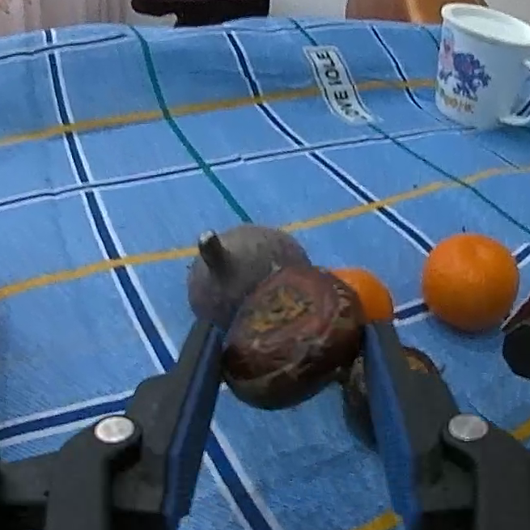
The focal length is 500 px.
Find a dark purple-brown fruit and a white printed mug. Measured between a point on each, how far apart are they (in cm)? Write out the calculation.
Dark purple-brown fruit: at (294, 334), depth ~ 11.1 cm
White printed mug: at (488, 64), depth ~ 38.8 cm
Gap in the image plane ~ 22.8 cm
Depth gap = 38.8 - 11.1 = 27.7 cm
Distance = sqrt(gap in the image plane**2 + depth gap**2) = sqrt(22.8**2 + 27.7**2) = 35.9 cm
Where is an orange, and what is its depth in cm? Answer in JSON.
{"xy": [469, 272], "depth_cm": 20.6}
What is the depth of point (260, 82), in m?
0.402
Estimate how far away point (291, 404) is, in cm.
11.0
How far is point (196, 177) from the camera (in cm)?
30.5
